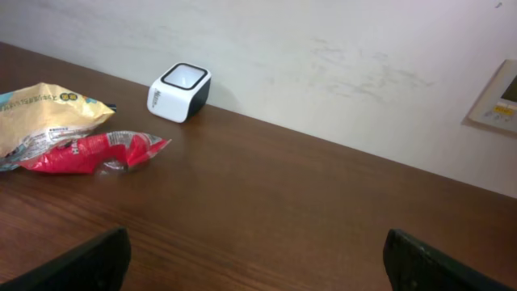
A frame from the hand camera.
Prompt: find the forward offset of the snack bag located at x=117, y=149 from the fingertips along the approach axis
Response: Approximately 23 centimetres

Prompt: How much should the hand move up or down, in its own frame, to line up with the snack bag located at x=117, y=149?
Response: Down by 7 centimetres

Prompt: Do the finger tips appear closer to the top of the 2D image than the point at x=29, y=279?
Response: Yes

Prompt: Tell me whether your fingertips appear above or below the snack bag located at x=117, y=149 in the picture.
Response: Below

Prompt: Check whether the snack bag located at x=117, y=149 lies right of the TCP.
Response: No

